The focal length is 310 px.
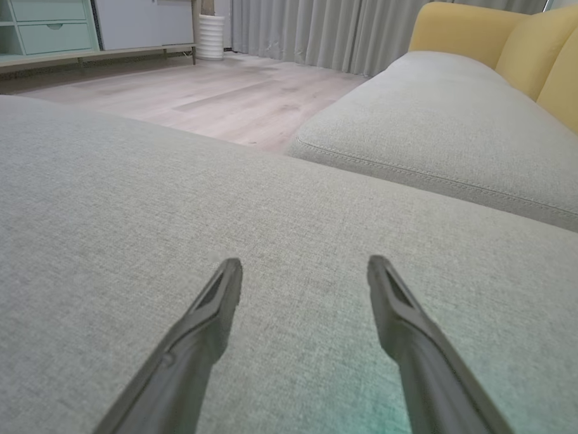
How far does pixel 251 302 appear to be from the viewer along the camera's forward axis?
0.434 ft

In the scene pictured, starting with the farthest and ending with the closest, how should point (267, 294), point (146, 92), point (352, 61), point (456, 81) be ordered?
point (352, 61) → point (146, 92) → point (456, 81) → point (267, 294)

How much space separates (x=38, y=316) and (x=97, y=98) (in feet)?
6.502

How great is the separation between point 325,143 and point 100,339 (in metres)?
0.406

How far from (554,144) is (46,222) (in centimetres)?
67.3

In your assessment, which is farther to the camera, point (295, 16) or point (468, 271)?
point (295, 16)

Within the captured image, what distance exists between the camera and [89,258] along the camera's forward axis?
147 millimetres

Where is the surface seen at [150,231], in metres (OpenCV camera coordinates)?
(-0.073, 0.008, 0.167)

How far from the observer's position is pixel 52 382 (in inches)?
3.88

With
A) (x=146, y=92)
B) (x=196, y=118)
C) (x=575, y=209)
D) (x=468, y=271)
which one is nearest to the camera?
(x=468, y=271)

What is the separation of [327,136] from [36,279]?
41.0cm

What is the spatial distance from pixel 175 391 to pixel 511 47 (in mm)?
2394

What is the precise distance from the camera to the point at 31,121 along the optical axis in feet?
1.026

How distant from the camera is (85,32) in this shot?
1.917 metres

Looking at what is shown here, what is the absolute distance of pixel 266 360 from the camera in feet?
0.362

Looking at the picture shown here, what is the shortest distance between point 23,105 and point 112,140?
0.177 metres

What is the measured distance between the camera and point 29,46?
1676mm

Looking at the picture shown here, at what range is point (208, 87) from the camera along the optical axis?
7.052 feet

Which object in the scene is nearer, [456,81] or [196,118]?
[456,81]

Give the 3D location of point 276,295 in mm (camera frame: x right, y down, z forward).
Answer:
(-5, 35, 136)

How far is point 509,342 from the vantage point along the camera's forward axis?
0.412 ft

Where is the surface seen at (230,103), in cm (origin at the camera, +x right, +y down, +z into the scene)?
(-34.0, -65.5, 188.1)

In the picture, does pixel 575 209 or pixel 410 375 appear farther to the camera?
pixel 575 209
